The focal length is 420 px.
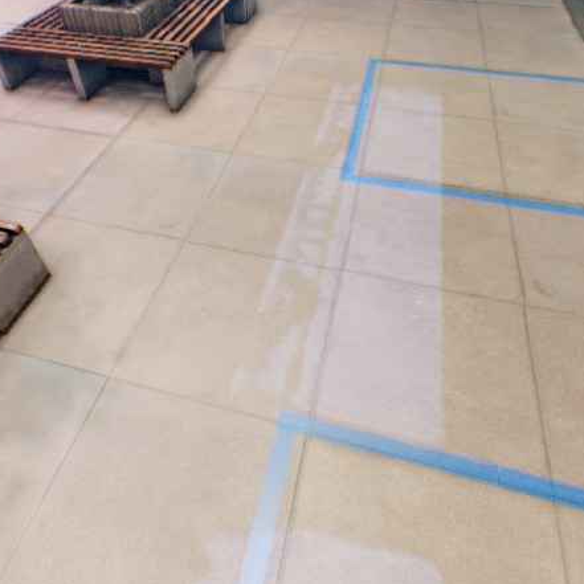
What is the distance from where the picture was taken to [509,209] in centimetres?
446

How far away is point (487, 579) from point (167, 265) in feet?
10.2

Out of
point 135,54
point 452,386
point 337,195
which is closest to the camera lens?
point 452,386

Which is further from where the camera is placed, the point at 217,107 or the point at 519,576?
the point at 217,107

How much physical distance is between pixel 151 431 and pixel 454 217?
11.2ft

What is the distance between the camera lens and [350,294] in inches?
144

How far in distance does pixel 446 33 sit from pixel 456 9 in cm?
124

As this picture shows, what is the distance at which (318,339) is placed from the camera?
3348mm

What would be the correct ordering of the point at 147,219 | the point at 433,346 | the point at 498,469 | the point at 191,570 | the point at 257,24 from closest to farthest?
the point at 191,570
the point at 498,469
the point at 433,346
the point at 147,219
the point at 257,24

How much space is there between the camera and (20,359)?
307 centimetres

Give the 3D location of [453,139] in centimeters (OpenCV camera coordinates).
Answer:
(191, -184, 526)

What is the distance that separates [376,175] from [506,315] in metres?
2.03

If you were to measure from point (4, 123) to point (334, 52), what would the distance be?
4.97 metres

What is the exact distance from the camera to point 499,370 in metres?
3.28

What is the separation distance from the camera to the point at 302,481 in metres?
2.68

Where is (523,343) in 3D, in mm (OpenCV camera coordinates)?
(1758, 390, 3441)

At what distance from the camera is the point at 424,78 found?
6.27m

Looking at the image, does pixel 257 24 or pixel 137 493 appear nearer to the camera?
pixel 137 493

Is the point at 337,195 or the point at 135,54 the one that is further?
the point at 135,54

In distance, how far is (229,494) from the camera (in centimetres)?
260

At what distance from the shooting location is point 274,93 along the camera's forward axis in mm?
5860

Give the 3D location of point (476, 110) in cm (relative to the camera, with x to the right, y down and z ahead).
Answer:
(237, -238, 572)

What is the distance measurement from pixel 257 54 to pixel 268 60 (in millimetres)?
262
